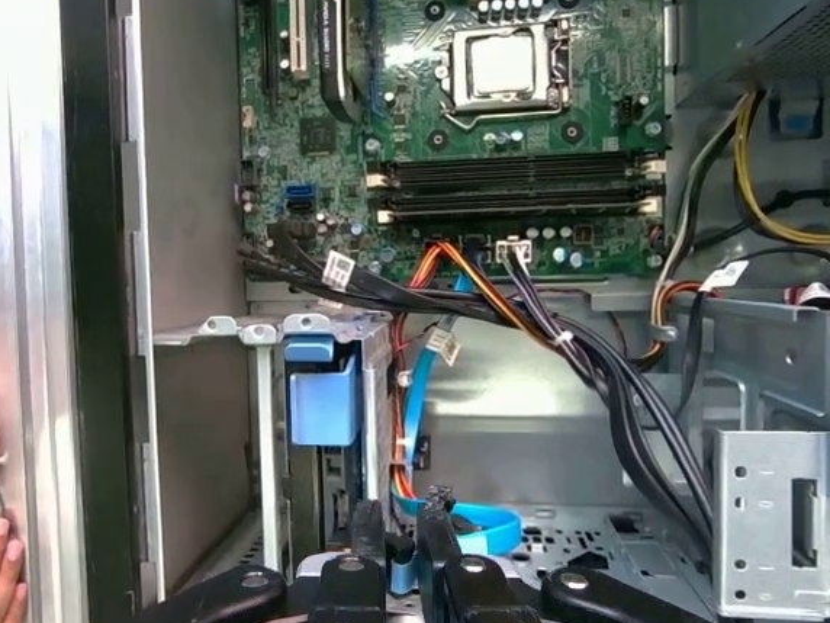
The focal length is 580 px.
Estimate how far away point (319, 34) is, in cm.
27.4
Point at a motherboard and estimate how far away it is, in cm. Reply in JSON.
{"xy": [463, 96], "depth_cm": 32.7}
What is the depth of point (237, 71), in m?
0.352
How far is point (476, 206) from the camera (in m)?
0.320
